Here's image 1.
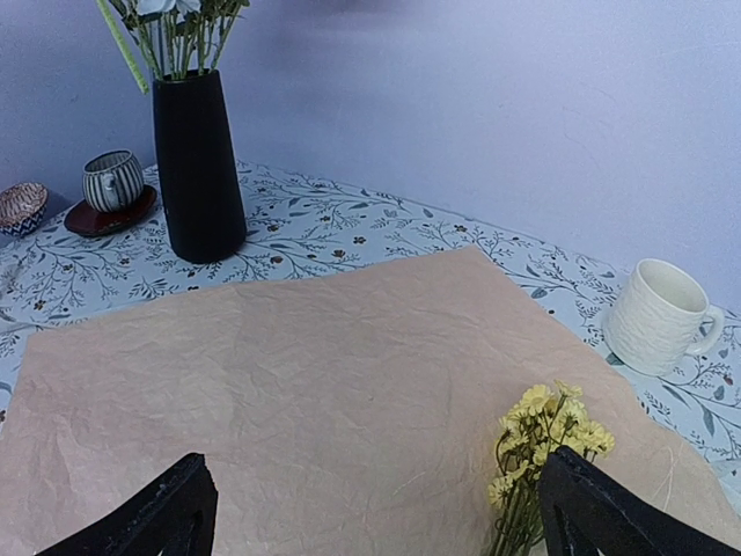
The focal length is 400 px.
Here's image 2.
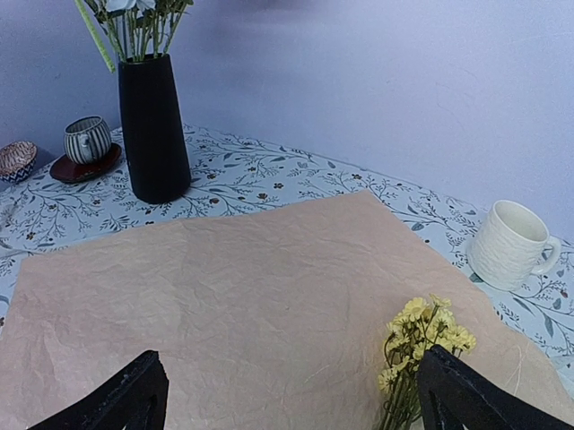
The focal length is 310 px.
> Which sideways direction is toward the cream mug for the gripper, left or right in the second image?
Right.
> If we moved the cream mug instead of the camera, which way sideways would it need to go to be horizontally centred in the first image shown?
Left.
